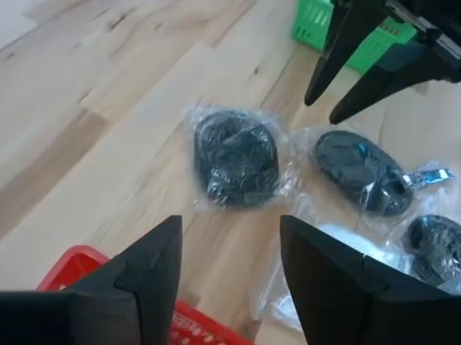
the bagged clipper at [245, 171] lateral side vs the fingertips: Right.
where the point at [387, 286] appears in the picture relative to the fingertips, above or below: Below.
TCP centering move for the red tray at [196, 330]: Left by 1.6 centimeters; down by 7.2 centimeters.
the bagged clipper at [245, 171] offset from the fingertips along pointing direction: 14.5 centimeters.
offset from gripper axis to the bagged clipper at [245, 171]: Right by 2.0 centimeters; down by 2.8 centimeters.
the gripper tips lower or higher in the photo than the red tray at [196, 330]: Higher.
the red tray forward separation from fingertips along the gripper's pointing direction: 2.4 centimeters.
